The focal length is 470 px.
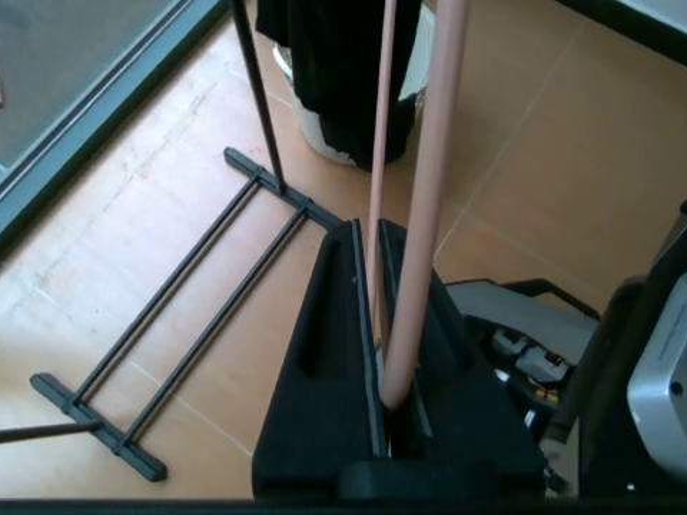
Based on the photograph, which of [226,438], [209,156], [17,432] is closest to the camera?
[17,432]

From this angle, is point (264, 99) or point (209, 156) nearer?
point (264, 99)

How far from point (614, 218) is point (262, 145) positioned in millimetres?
993

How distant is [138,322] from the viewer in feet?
3.785

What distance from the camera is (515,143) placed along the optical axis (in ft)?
4.446

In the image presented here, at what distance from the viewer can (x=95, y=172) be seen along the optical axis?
1267 millimetres

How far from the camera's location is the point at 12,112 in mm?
1100

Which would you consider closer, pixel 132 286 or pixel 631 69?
pixel 132 286

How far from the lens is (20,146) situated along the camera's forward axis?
1172 mm

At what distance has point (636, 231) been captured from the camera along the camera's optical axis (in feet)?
4.221

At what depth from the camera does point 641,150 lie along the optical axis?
1.356 metres

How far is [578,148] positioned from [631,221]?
0.824ft

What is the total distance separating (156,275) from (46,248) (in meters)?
0.305

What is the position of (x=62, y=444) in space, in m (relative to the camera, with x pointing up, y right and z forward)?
(-0.443, -0.667, 1.082)

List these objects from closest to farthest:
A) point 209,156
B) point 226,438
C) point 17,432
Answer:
point 17,432, point 226,438, point 209,156

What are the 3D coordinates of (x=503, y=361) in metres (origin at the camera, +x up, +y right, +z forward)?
(-0.216, 0.330, 0.982)

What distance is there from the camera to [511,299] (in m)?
0.957

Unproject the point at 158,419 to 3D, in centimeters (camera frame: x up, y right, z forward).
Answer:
(-39.0, -44.6, 110.8)

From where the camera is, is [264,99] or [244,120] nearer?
[264,99]

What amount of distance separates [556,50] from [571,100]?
0.180 m

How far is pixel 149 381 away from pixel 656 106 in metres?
1.611

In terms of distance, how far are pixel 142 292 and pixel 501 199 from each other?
99.1cm

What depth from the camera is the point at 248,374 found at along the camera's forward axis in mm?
1149
